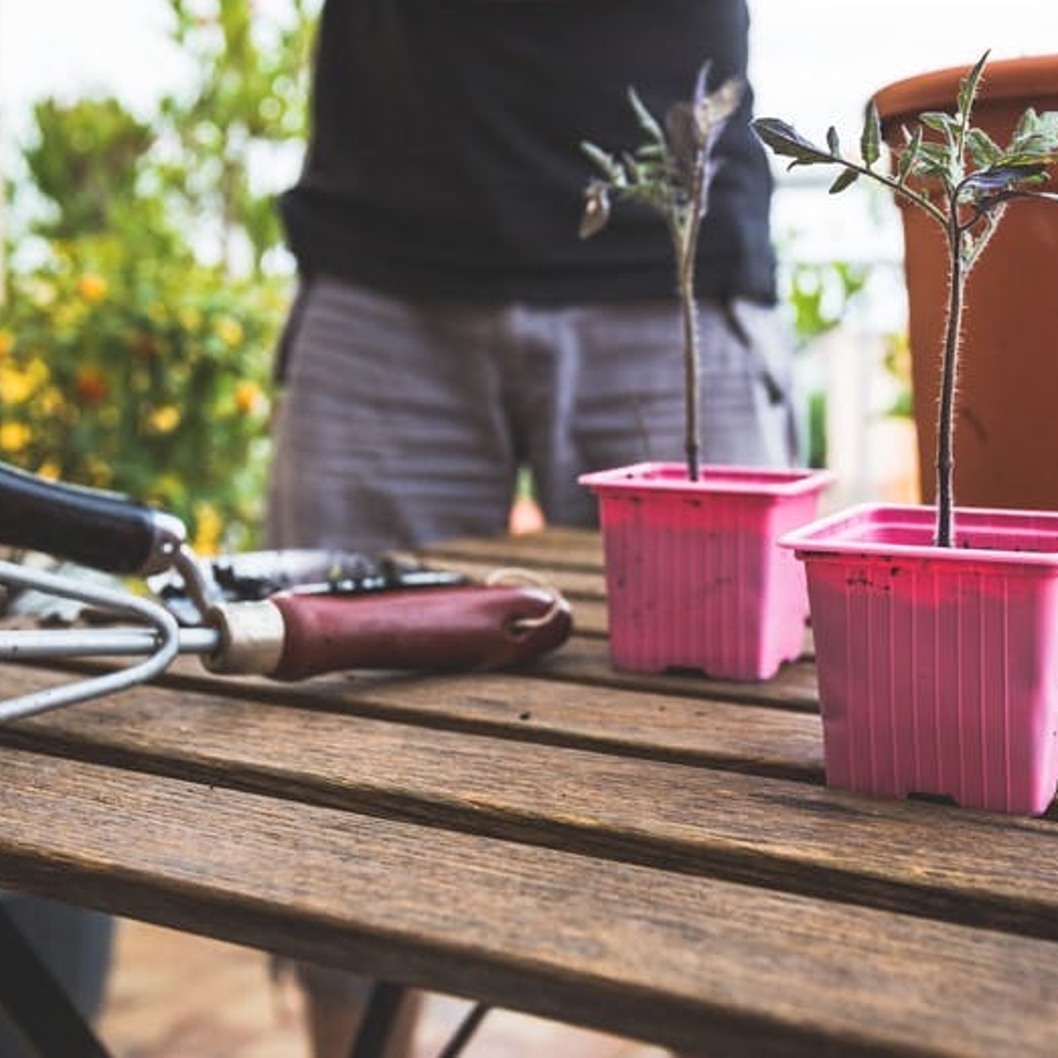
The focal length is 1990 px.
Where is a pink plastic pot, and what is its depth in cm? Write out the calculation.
Location: (953, 647)
Edges: (957, 509), (965, 805)
Span in pixels = sqrt((965 - 957)**2 + (805 - 509)**2) = 296 px
Real span ~ 8.1 cm
Distance from the camera = focal length * real span / span in pixels = 1990 * 8.1 / 296 = 54.5 cm
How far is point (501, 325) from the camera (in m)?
0.971
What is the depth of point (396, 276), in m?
0.977
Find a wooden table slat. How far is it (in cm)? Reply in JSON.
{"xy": [823, 840], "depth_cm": 51.3}
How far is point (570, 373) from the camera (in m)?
0.979
